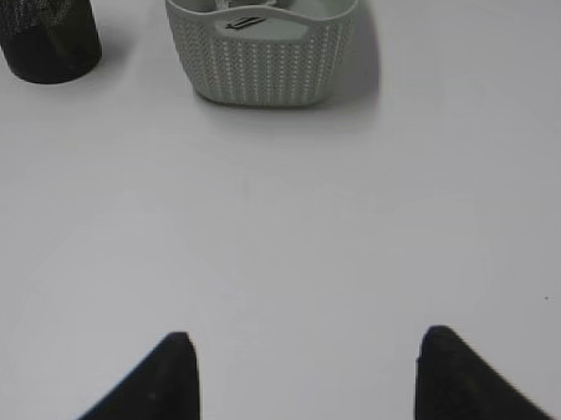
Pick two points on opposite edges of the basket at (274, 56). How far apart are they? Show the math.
Real size ≈ 13.1 cm
Opposite edges: (174, 41), (350, 41)
Size in pixels = 350 - 174 = 176 px
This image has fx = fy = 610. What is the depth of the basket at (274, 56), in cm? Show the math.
Depth = focal length * real size / size in pixels = 610 * 13.1 / 176 = 45.4 cm
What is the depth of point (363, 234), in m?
0.426
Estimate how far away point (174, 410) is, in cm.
10.0
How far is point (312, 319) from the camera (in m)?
0.380
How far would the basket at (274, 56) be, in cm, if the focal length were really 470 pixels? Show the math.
Depth = focal length * real size / size in pixels = 470 * 13.1 / 176 = 35.0 cm
